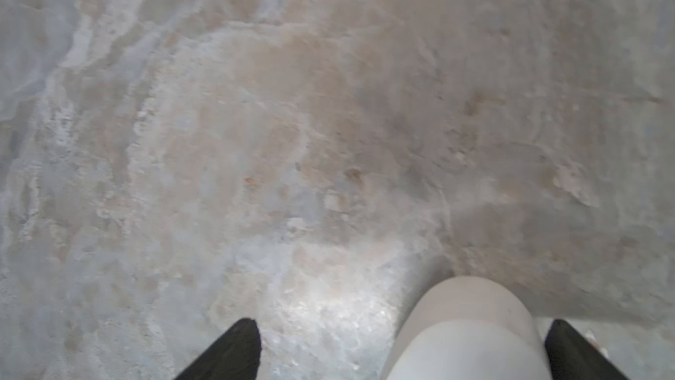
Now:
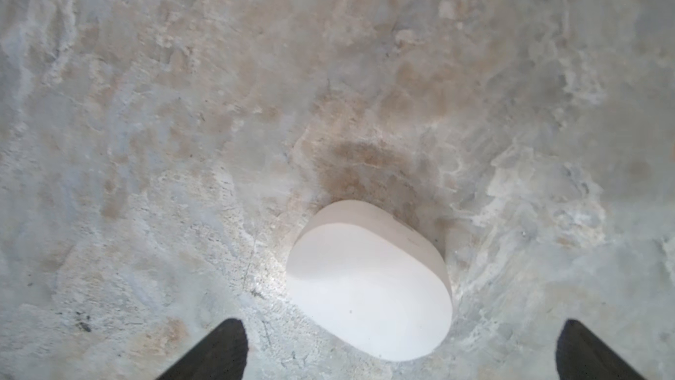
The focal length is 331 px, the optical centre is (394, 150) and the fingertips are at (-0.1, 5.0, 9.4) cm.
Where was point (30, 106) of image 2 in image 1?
[10, 255]
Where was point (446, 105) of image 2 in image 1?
[340, 287]
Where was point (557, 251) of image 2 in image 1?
out of view
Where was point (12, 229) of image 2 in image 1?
[2, 349]
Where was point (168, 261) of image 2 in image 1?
out of view
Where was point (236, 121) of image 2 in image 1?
[161, 283]
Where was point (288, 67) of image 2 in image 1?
[199, 242]
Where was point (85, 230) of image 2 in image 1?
[54, 357]
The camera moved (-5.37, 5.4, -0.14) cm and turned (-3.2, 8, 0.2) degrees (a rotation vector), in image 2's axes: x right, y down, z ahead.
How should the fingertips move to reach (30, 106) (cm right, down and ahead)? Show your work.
Same point in image 1: (10, 255)
Lens distortion: small
Corrected for the turn = (10, 255) rotated by (3.2, -8, -0.2) degrees = (-110, 256)
Shift in y = 256 − 106 = 150 px
Pixels from centre = 256 − 150 = 106 px
Depth = (focal length × move down − pixels from centre × move ahead) ÷ shift = (331 × 5.4 − 106 × (-0.14)) ÷ 150 = (1787.4 − (-14.84)) ÷ 150 = 1802.24 ÷ 150 = 12.0 cm
Right of the camera = (x − centre x) × depth ÷ focal length = (30 − 394) × 12.0 ÷ 331 = -13.2 cm
Down from the camera = (y − centre y) × depth ÷ focal length = (106 − 150) × 12.0 ÷ 331 = -1.6 cm
From the fingertips = (right, down, depth) − fingertips = (-13.2, -1.6, 12.0) − (-0.1, 5.0, 9.4) = (-13.1, -6.6, 2.6) cm
Would closing now pinch that exact spot? no
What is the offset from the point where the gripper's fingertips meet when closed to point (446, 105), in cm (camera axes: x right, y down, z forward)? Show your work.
Same point in image 1: (340, 287)
Lens distortion: small
Corrected for the turn = (340, 287) rotated by (3.2, -8, -0.2) degrees = (293, 270)
Shift in y = 270 − 105 = 165 px
Pixels from centre = 270 − 150 = 120 px
Depth = (focal length × move down − pixels from centre × move ahead) ÷ shift = (331 × 5.4 − 120 × (-0.14)) ÷ 165 = (1787.4 − (-16.8)) ÷ 165 = 1804.2 ÷ 165 = 10.9 cm
Right of the camera = (x − centre x) × depth ÷ focal length = (446 − 394) × 10.9 ÷ 331 = 1.7 cm
Down from the camera = (y − centre y) × depth ÷ focal length = (105 − 150) × 10.9 ÷ 331 = -1.5 cm
From the fingertips = (right, down, depth) − fingertips = (1.7, -1.5, 10.9) − (-0.1, 5.0, 9.4) = (1.8, -6.5, 1.5) cm
Would closing now pinch that exact spot? no
